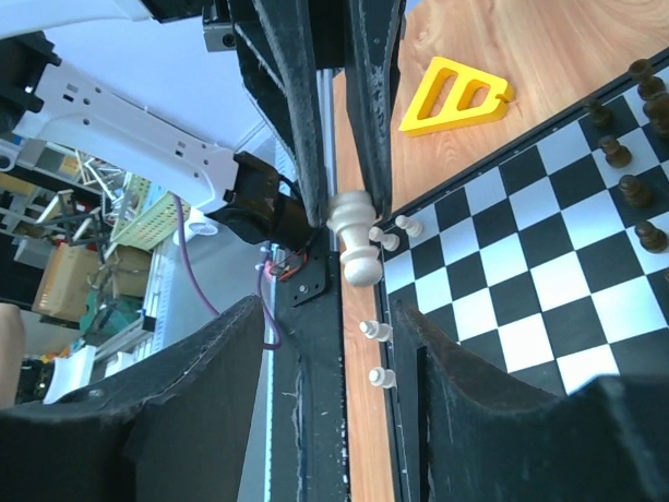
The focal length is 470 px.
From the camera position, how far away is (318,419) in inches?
19.93

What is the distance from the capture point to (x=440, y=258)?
0.427m

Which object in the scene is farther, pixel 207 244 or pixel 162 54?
pixel 207 244

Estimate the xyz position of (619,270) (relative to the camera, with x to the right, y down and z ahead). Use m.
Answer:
(0.191, 0.013, 0.308)

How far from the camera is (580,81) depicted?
40.2cm

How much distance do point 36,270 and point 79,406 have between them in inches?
200.27

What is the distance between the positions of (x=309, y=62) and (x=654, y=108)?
269 millimetres

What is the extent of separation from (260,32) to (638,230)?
0.840 feet

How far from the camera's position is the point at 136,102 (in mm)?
811

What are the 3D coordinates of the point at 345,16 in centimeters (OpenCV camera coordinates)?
(0.4, -7.7, 15.4)

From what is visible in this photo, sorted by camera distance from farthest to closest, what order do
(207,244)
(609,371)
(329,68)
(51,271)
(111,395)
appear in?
(51,271), (207,244), (609,371), (329,68), (111,395)

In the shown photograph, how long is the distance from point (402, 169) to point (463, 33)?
17.5 centimetres

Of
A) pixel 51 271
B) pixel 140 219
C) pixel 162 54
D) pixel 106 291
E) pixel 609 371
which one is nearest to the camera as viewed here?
pixel 609 371

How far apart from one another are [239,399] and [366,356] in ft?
1.261

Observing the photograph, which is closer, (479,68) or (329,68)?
(329,68)

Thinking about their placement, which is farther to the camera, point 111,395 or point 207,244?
point 207,244

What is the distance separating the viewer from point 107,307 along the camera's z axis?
309.1 centimetres

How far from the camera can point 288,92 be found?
5.31 inches

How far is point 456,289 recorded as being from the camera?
40.2 centimetres

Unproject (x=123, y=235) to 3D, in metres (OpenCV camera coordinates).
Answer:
(-0.490, -0.037, 1.101)

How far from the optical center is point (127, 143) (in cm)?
44.5

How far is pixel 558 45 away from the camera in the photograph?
0.433 m

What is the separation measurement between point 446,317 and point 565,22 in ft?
0.992
